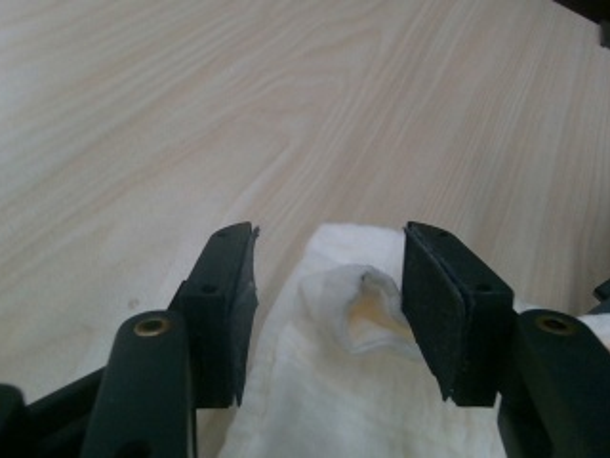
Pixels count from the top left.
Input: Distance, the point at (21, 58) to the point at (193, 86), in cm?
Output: Approximately 7.4 cm.
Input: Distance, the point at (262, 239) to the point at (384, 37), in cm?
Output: Approximately 17.5 cm.
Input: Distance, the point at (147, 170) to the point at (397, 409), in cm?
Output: Approximately 12.7 cm.
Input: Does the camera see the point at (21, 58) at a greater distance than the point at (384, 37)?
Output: No.
